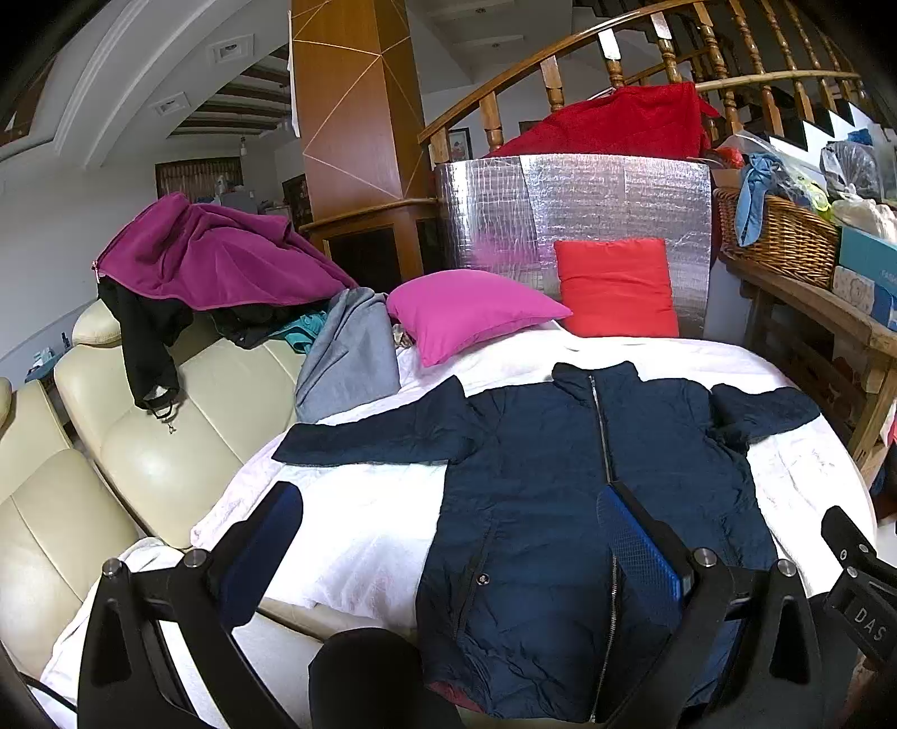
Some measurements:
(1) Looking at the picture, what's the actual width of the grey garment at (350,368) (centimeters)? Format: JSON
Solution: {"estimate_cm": 22.4}
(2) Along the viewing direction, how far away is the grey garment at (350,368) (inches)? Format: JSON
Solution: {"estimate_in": 31.3}
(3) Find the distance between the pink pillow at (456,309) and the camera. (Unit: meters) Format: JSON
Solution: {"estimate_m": 0.765}
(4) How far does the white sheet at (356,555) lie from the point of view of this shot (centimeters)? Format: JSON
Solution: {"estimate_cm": 40.3}
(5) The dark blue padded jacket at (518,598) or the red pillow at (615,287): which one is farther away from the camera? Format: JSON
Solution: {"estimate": "red pillow"}
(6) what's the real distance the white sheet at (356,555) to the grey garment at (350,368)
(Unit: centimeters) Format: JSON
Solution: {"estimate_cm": 48.5}
